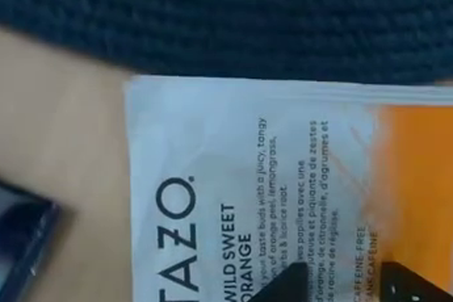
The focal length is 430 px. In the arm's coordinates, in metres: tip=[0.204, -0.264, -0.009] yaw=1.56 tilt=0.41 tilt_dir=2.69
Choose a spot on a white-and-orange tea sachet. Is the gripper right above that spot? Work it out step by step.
White-and-orange tea sachet: pixel (260, 202)
Going straight down, the gripper lands at: (330, 280)
Gap right in the picture ≈ -0.018 m
Gap up in the picture ≈ 0.020 m
Picture right, in the arm's axes = (cos(yaw), sin(yaw)) = (cos(1.56), sin(1.56)) = (0.011, 1.000)
Picture up, in the arm's axes = (-sin(yaw), cos(yaw)) = (-1.000, 0.011)
Move = gap right × picture right + gap up × picture up = -0.018 × (0.011, 1.000) + 0.020 × (-1.000, 0.011) = (-0.020, -0.018) m
Goal = tip + move = (0.204, -0.264) + (-0.020, -0.018) = (0.184, -0.282) m
Length of the move = √((-0.020)² + (-0.018)²) = 0.027 m
Lined up (within 0.02 m)? 0.027 ≥ 0.02, so no
